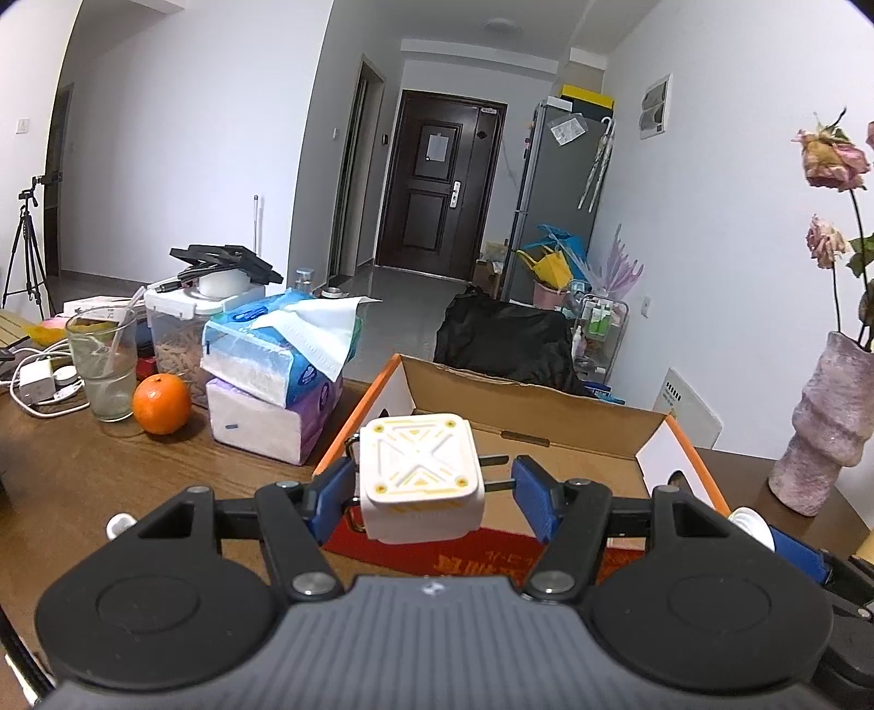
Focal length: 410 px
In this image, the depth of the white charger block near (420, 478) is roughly 5 in.
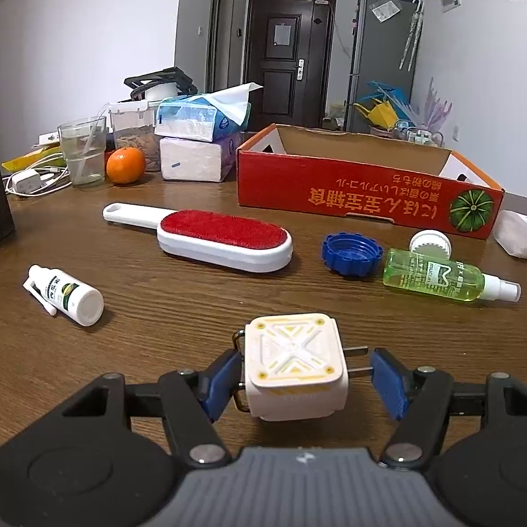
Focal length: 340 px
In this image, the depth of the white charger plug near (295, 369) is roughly 5 in.
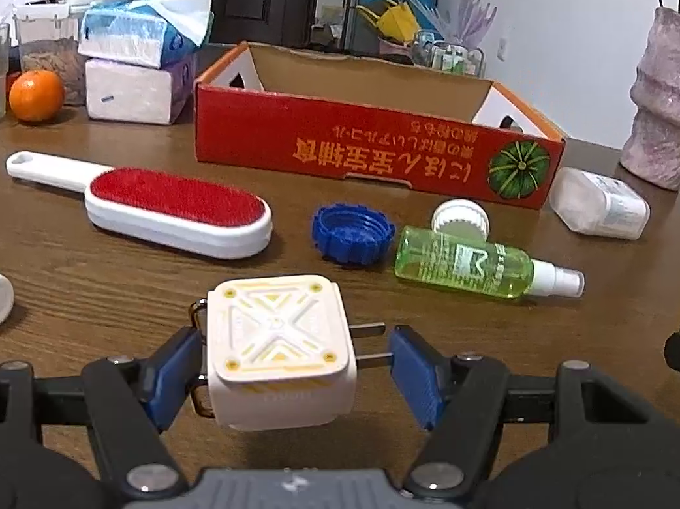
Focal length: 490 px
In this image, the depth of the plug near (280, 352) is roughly 5 in.
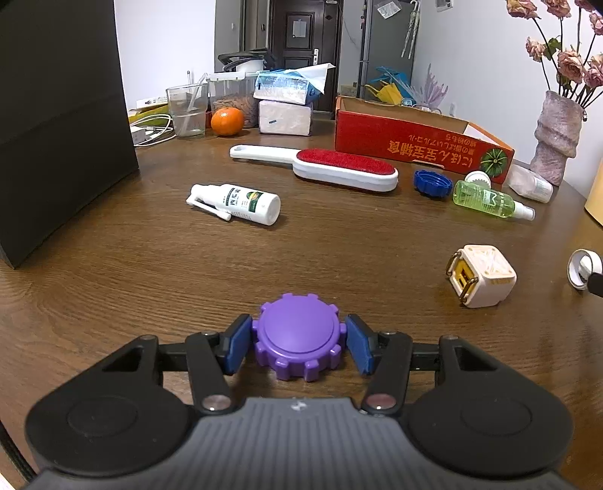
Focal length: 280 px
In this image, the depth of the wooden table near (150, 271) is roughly 8 in.
